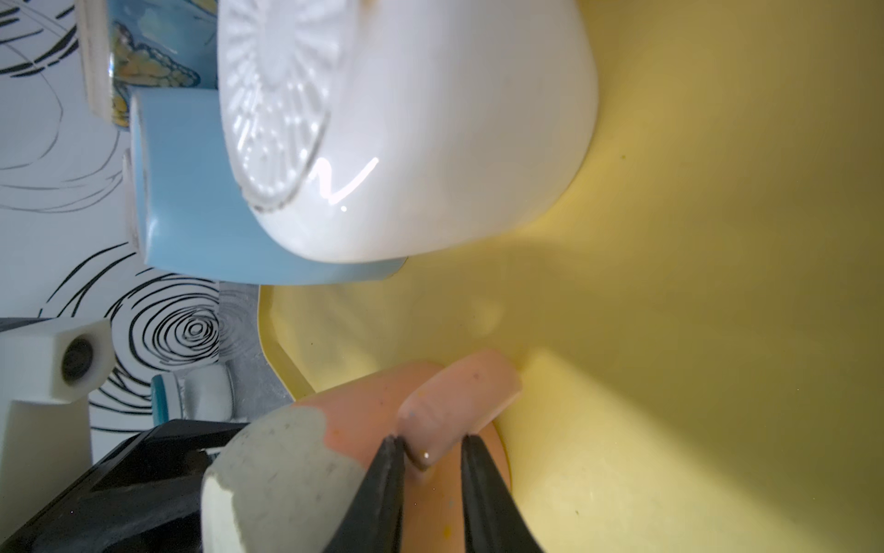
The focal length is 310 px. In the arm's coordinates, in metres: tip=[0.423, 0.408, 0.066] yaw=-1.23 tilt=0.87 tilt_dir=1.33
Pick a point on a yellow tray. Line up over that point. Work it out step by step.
Yellow tray: at (683, 308)
Going straight down, the gripper lands at: (428, 451)
Gap right in the image ≈ 0.056 m
Gap up in the image ≈ 0.042 m
Image right, in the arm's axes = (cos(yaw), sin(yaw)) = (cos(-1.23), sin(-1.23)) = (0.334, -0.942)
Image up, in the arm's axes = (-sin(yaw), cos(yaw)) = (0.942, 0.334)
Move = gap right · image right + gap up · image up = 0.056 · (0.334, -0.942) + 0.042 · (0.942, 0.334) = (0.058, -0.039) m
New position = tip + move = (0.423, 0.408) + (0.058, -0.039) = (0.481, 0.369) m
Distance to move = √(0.058² + (-0.039)²) = 0.070 m
Already lined up (within 0.02 m)? 0.070 ≥ 0.02, so no
